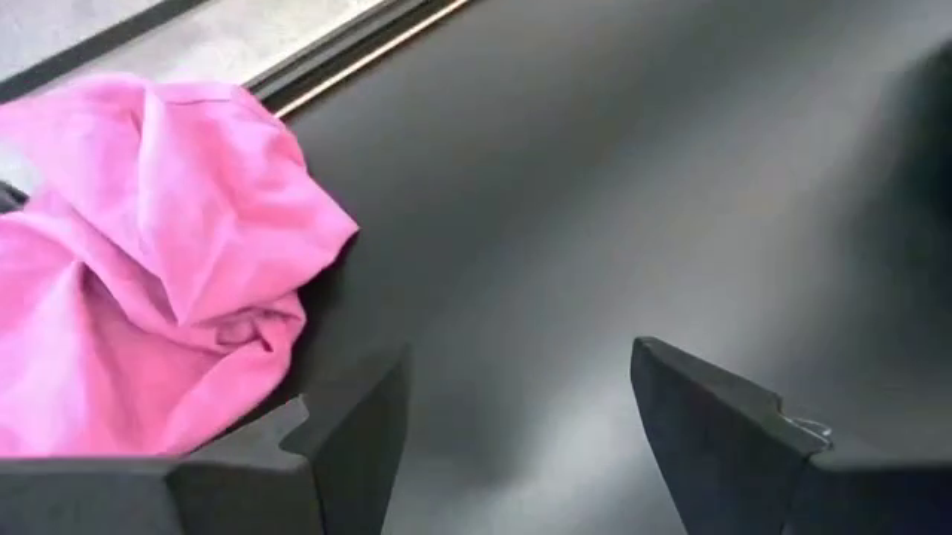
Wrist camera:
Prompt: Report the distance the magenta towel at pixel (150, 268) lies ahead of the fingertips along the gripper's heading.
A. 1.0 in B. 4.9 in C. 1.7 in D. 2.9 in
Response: B

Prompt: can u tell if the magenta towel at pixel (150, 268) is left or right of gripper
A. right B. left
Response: B

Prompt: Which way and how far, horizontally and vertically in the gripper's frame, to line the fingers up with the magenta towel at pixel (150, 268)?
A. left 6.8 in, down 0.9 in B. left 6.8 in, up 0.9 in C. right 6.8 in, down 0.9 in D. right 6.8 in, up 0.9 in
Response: A

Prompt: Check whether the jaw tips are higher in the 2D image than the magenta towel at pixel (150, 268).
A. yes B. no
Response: B

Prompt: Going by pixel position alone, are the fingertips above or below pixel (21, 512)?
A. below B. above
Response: B

